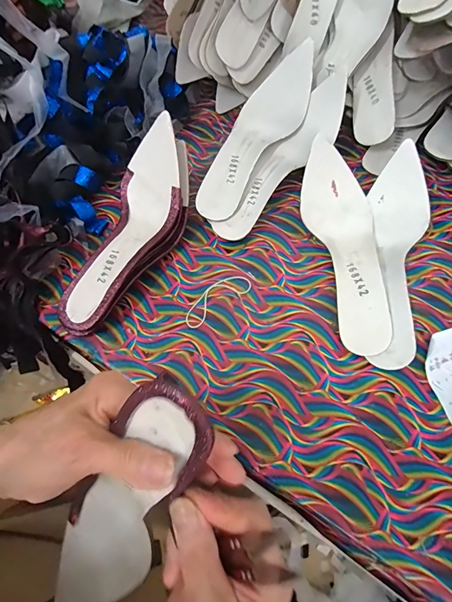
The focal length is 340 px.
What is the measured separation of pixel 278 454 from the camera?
1.084 ft

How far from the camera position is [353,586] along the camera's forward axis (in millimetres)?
782

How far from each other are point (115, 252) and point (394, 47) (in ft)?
1.50

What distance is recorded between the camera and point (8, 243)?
1.277ft

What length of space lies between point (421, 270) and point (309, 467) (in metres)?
0.27

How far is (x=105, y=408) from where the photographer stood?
0.20 metres

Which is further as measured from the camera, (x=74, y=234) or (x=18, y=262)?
(x=74, y=234)

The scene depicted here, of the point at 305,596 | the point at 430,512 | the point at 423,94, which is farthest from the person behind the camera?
the point at 305,596

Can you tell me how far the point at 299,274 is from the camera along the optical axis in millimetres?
416

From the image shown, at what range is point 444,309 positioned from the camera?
15.50 inches

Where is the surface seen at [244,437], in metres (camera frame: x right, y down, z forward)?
(0.019, 0.137, 0.339)

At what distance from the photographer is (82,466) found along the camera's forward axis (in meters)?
0.18

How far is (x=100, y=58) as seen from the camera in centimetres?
48.5

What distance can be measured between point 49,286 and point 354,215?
1.267 ft

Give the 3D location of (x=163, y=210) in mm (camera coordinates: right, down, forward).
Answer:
(-74, -108, 405)

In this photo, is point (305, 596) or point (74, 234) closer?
point (74, 234)

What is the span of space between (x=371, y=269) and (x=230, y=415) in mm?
229

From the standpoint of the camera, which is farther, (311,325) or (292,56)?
(292,56)

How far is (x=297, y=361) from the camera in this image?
0.37m

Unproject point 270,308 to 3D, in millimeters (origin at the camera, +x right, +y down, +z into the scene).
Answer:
(52, 9, 398)

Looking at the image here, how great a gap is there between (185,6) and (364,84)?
1.003 feet

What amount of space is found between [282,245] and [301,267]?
0.04 meters

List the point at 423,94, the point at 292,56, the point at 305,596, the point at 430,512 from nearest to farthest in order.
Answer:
the point at 430,512, the point at 292,56, the point at 423,94, the point at 305,596
